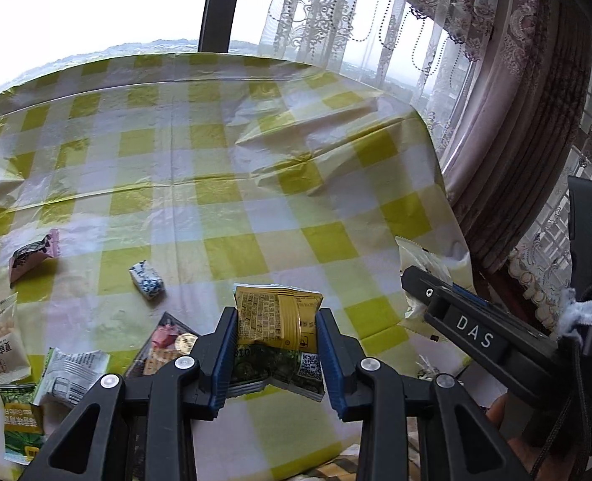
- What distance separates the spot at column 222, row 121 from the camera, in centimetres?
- 38.1 centimetres
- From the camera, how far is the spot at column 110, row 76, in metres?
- 0.315 metres
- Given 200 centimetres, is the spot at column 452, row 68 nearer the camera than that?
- yes
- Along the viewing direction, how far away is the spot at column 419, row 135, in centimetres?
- 31.0 centimetres
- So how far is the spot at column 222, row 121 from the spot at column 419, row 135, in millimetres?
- 305 millimetres
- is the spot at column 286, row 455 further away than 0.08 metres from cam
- yes
